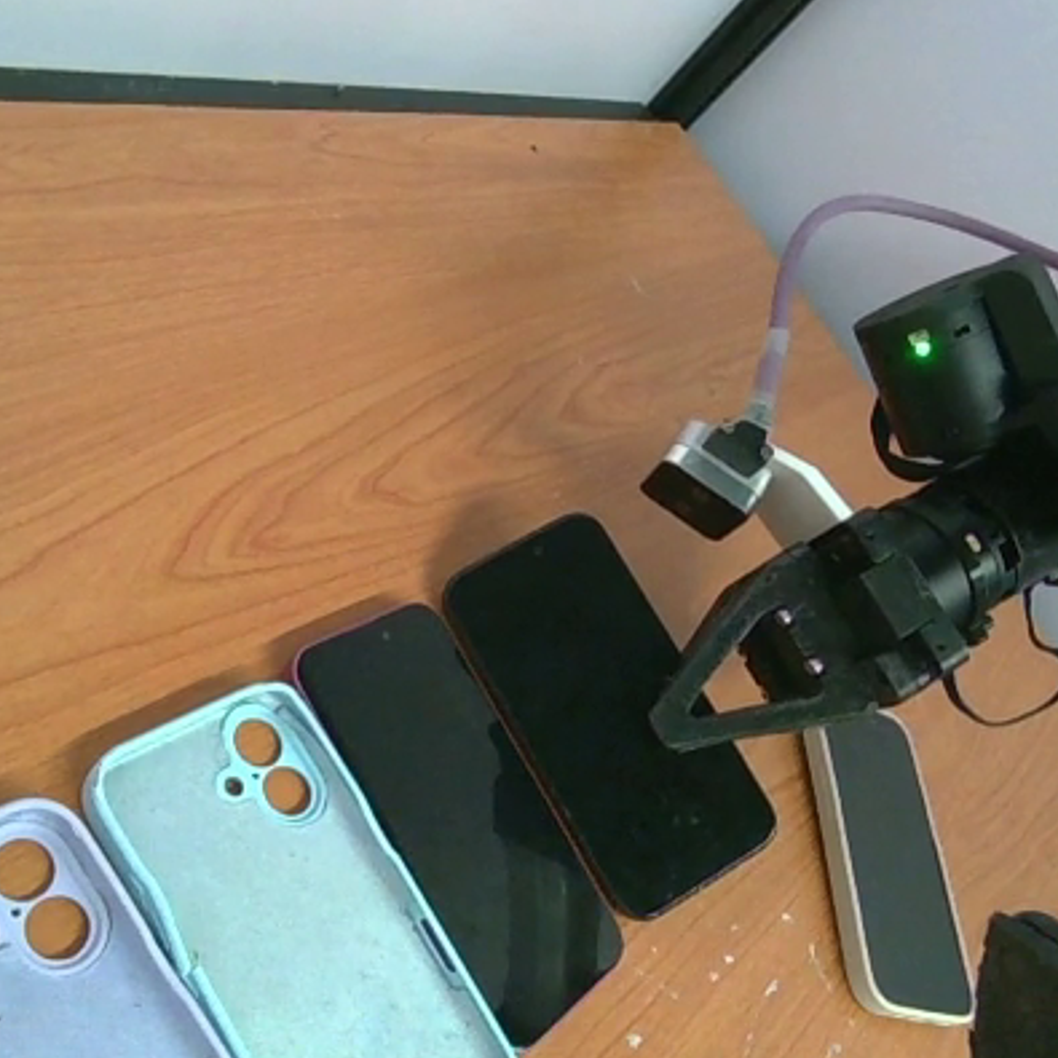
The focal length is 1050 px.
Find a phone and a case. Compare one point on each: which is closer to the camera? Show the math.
Phone: at (569, 649), depth ≈ 41.4 cm
Case: at (290, 917), depth ≈ 30.3 cm
Compare the depths: 30.3 < 41.4
Answer: case
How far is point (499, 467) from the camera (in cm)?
46.4
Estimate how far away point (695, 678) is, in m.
0.389
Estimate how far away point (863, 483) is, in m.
0.679
